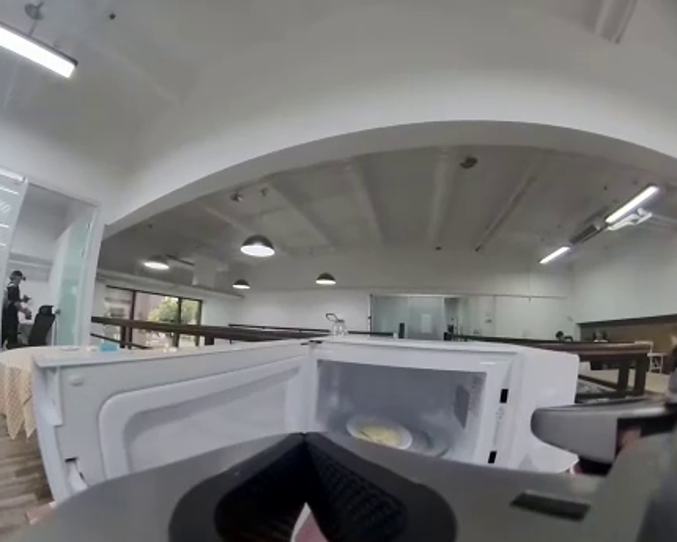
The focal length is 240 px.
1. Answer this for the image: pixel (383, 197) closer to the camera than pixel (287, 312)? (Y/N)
Y
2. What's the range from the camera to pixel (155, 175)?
1.93 meters
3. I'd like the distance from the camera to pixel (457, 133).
1.25 meters
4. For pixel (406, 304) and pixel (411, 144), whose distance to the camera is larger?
Pixel (406, 304)
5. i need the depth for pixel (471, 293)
4.28 meters
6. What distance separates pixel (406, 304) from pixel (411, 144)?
3.64 meters
